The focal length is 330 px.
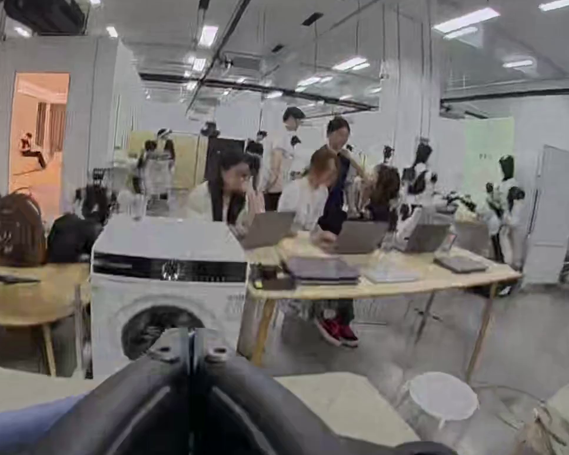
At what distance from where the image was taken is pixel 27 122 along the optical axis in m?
4.410

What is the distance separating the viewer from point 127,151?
620.6 centimetres

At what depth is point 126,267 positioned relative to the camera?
1.087 meters

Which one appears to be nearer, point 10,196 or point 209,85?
point 10,196

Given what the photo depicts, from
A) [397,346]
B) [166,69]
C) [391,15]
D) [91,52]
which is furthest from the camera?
[166,69]

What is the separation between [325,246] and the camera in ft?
6.245

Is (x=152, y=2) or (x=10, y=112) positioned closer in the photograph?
(x=10, y=112)

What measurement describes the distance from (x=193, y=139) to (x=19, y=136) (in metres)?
3.605

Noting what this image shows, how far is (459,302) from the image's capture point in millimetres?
3326

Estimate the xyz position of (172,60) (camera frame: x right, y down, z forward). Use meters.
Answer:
(-2.402, -3.796, 6.615)

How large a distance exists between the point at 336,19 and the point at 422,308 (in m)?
6.950

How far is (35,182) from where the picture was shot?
4678mm

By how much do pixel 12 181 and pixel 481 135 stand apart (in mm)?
7714

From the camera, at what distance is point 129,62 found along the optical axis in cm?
574.2

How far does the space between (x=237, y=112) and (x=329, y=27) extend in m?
3.182

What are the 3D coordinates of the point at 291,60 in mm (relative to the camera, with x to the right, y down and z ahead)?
(365, -4284, 8096)

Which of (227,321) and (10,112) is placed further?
(10,112)

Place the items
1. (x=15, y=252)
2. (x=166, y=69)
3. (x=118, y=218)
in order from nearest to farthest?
(x=15, y=252) < (x=118, y=218) < (x=166, y=69)

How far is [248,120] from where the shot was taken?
25.720ft

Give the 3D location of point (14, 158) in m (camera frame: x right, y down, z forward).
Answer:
(-4.640, -1.140, 4.387)

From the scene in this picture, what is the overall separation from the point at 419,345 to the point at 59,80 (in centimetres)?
631.0

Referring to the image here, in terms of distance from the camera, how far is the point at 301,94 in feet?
26.702

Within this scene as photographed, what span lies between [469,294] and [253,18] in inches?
298.81
